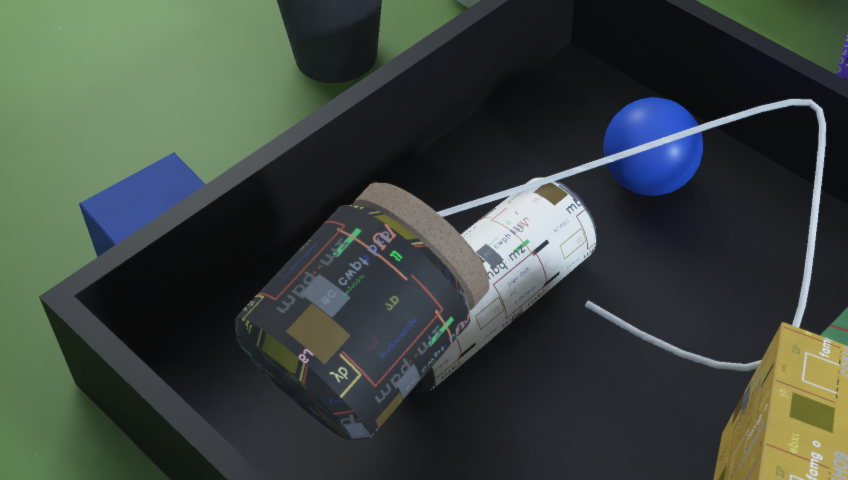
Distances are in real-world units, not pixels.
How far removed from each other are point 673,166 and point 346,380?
0.263 metres

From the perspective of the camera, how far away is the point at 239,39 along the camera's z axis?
2.793 feet

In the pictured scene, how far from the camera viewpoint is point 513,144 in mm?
774

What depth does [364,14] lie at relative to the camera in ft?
2.558

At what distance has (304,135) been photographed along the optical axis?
68.1 centimetres

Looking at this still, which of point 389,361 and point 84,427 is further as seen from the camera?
point 84,427

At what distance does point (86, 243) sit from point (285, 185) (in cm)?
13.3

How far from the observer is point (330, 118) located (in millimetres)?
689

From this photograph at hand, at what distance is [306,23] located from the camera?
0.777 m

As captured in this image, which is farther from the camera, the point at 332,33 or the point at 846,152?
the point at 332,33

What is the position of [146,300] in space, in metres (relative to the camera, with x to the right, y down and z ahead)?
(-0.145, 0.032, 0.655)

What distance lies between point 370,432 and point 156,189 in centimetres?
20.8

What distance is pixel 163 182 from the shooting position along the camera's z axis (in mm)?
685

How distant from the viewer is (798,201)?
73.6cm

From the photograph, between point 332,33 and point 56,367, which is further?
point 332,33

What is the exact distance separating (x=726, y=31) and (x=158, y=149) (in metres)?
0.351

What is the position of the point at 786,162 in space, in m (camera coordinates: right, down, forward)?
(0.216, -0.046, 0.751)

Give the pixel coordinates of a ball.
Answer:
(657, 161)
